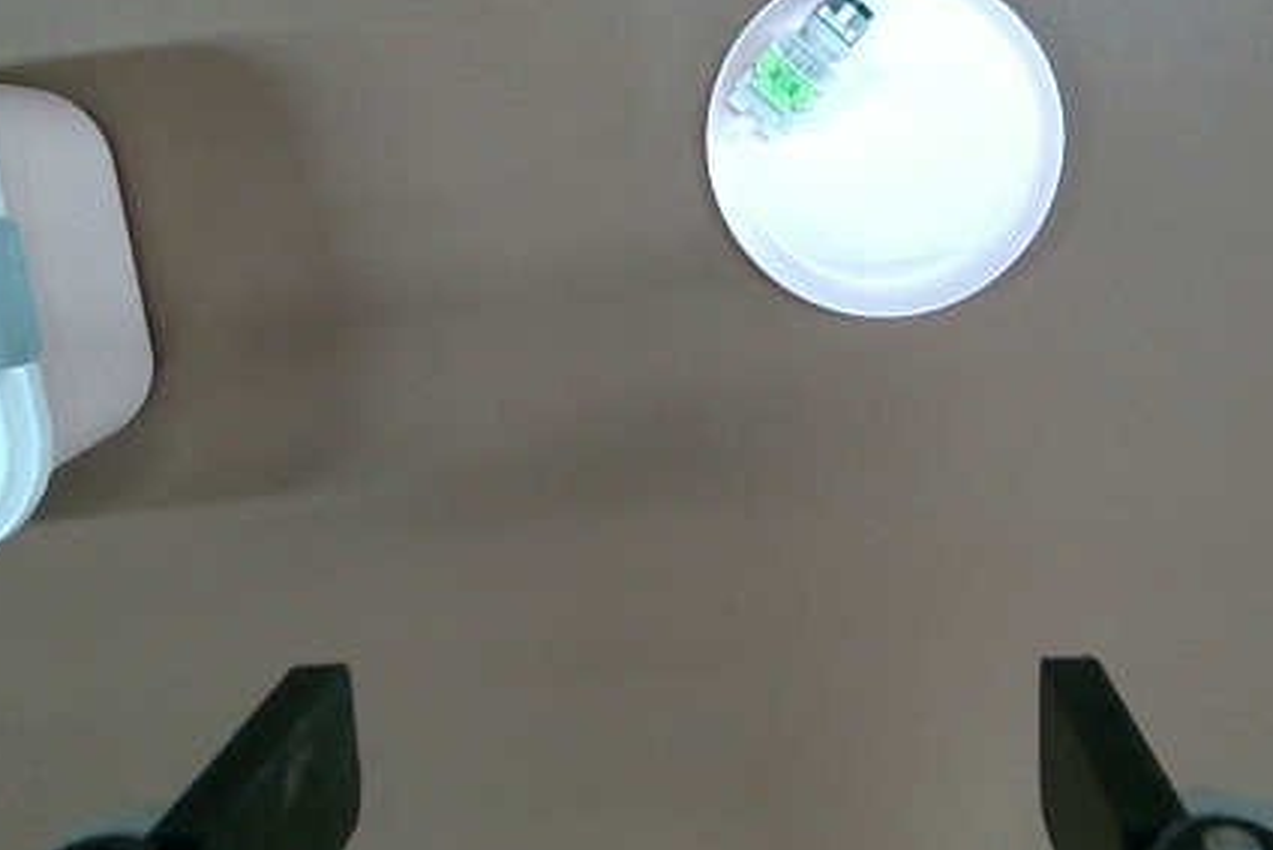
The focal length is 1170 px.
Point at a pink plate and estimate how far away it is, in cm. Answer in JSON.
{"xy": [935, 199], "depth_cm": 61.3}
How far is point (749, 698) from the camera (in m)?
0.663
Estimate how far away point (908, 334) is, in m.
0.629
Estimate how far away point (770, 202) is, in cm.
61.7
